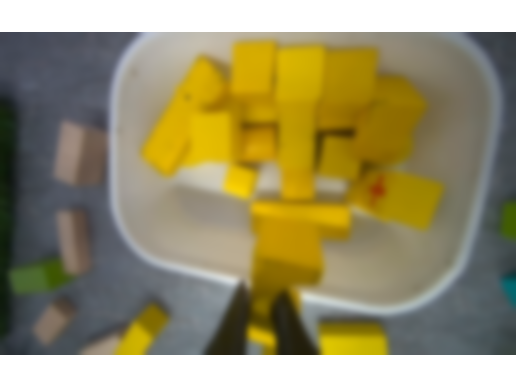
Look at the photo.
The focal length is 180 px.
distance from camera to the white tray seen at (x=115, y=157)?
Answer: 138 mm
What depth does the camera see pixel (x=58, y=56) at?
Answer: 212 mm
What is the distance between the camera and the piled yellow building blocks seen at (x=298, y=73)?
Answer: 113 mm
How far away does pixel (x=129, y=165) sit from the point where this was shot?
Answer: 148 mm
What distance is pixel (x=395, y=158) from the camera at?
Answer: 134 mm
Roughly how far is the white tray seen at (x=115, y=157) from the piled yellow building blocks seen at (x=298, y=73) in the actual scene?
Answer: 144 mm
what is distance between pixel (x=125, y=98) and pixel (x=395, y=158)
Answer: 208 mm
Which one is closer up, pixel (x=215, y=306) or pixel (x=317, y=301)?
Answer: Pixel (x=317, y=301)
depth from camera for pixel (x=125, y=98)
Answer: 138 mm
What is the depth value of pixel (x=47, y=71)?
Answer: 216 mm
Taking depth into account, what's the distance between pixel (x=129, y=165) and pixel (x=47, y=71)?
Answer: 197 mm
